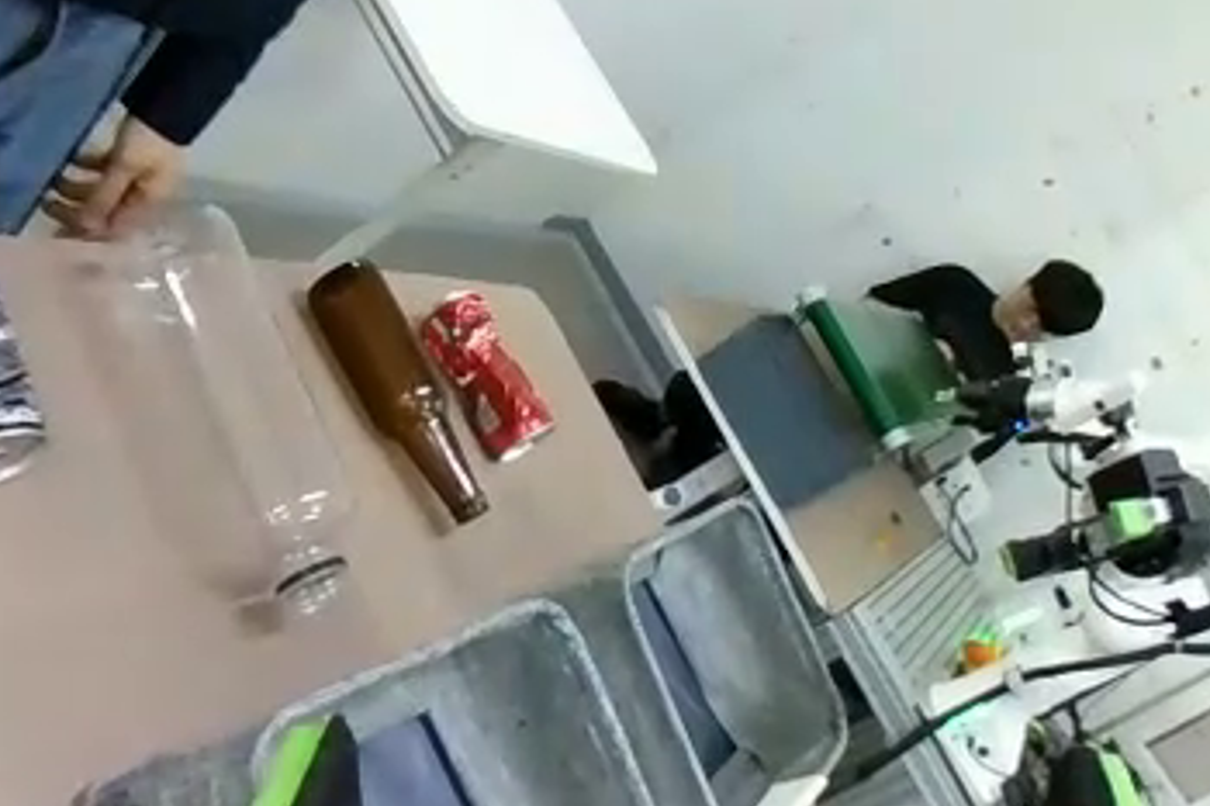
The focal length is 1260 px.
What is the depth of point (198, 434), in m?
0.689
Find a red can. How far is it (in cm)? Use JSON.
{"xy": [509, 420], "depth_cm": 94.6}
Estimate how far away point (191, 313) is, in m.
0.735
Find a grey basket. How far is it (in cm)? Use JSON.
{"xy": [509, 697], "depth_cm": 70.7}
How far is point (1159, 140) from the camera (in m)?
2.987
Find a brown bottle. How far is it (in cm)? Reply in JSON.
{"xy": [364, 326], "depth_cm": 82.7}
